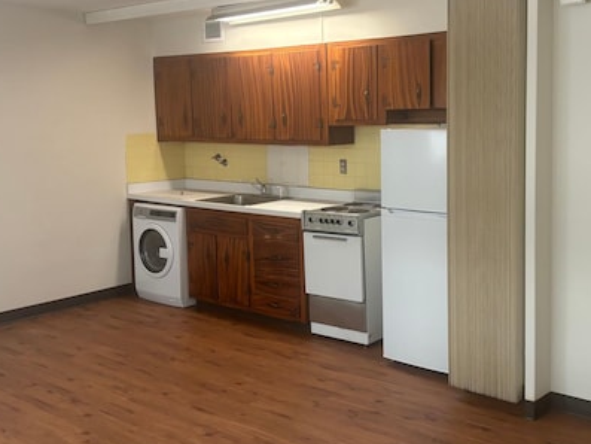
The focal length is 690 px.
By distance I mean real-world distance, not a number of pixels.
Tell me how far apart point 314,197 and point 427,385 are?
2.09m

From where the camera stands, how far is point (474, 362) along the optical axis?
3.80m

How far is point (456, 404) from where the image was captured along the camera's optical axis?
378 cm

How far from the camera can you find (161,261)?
6.18 m

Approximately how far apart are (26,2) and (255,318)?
2.95 m

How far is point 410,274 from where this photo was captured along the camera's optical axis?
13.8ft

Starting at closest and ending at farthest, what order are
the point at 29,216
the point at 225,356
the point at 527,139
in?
the point at 527,139 < the point at 225,356 < the point at 29,216

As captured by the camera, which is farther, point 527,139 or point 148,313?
point 148,313

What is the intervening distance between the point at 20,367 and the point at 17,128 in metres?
1.94

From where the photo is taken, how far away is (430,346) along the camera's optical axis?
13.7ft

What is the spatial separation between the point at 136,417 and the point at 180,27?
11.8 feet

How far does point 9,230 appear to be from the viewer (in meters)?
5.66

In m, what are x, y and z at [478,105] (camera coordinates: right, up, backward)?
(0.97, 0.62, -3.57)

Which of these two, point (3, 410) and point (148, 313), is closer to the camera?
point (3, 410)

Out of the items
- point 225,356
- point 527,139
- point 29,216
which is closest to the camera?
point 527,139

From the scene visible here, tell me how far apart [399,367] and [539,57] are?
6.87 feet

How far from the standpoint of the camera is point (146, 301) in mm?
6227

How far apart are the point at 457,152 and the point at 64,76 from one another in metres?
3.58

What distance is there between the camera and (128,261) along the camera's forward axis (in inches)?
255

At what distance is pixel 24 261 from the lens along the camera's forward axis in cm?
577

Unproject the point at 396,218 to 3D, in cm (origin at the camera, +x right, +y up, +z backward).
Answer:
(62, 2, -421)

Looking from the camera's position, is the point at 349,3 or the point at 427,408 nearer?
the point at 427,408

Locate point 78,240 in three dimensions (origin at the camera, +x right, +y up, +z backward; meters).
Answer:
(-1.82, -0.15, -6.08)
